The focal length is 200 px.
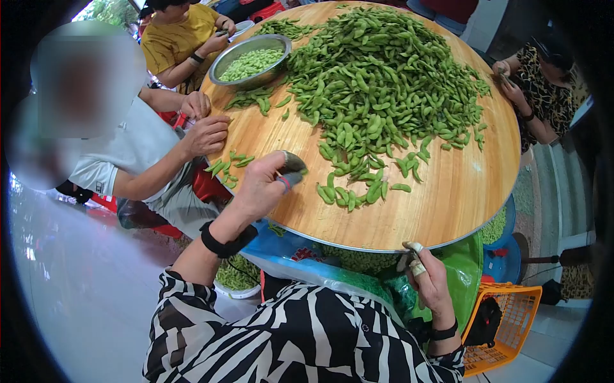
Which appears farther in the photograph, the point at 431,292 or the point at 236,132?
the point at 236,132

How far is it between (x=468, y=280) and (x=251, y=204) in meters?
0.54

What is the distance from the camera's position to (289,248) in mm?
496

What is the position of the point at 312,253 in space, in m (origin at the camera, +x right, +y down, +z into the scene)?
(0.008, 0.141, 0.502)

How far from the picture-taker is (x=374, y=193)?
357 mm

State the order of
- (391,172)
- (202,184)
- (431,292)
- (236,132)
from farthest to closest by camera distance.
(202,184)
(236,132)
(391,172)
(431,292)

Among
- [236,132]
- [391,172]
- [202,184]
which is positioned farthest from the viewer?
[202,184]

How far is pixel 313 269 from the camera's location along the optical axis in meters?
0.37

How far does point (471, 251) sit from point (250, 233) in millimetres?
555

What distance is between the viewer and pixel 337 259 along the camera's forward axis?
518mm

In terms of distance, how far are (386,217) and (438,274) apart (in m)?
0.15

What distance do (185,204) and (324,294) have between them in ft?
2.11

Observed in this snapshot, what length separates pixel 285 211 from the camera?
38.2 cm

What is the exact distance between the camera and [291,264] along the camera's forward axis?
1.260 feet

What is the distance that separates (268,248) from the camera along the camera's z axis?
0.49 meters

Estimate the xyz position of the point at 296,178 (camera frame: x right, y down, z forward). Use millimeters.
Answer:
(-19, -33, 306)

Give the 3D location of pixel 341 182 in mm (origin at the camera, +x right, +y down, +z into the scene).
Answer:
(63, -34, 380)

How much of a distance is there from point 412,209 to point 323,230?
0.18m

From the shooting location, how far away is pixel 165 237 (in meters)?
1.24

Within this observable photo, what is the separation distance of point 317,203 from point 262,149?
17.7cm

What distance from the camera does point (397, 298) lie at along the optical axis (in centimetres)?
42.9

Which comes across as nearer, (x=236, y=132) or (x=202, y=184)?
(x=236, y=132)
